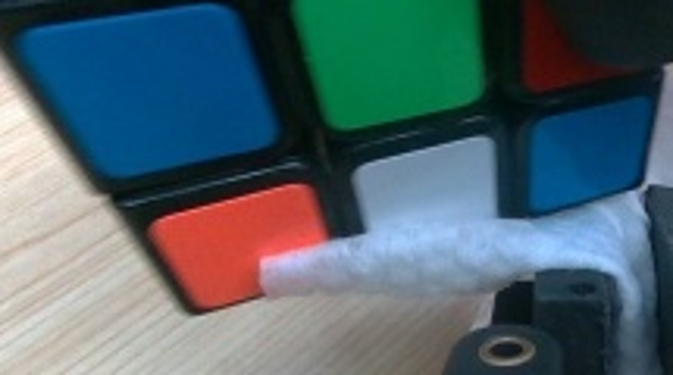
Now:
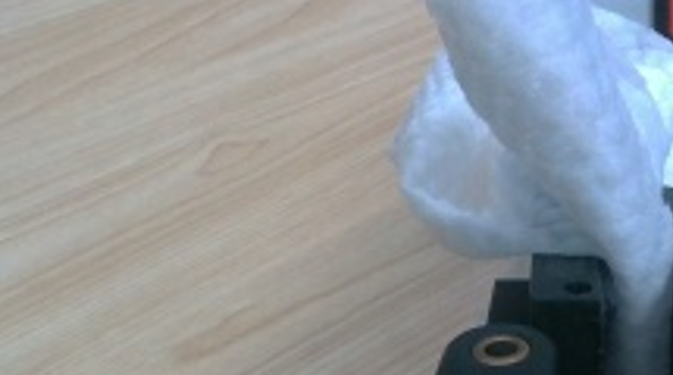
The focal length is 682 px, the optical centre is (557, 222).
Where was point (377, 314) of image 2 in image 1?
[109, 252]
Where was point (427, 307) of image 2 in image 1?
hidden
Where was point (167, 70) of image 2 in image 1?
out of view
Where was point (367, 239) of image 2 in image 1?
hidden
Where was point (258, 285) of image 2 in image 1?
out of view
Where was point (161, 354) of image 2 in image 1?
out of view
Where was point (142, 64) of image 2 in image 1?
out of view
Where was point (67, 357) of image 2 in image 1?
out of view
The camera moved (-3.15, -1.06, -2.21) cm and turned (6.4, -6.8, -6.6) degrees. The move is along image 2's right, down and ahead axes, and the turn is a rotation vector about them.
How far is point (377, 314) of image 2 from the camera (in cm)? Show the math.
Match in image 1: (109, 252)
Lens distortion: small
Corrected for the turn = (109, 252) rotated by (-6.4, 6.8, 6.6) degrees = (210, 280)
Disparity in x = 210 - 377 = -167 px
Pixels from centre = 210 - 557 = -347 px
Depth = (focal length · move right - pixels from centre · move ahead) / disparity = (682 · (-3.15) - (-347) · (-2.21)) / (-167) = (-2148.3 - 766.87) / (-167) = -2915.17 / (-167) = 17.5 cm
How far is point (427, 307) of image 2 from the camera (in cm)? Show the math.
Match in image 1: hidden, so can't triangulate
Estimated depth ≈ 17.4 cm
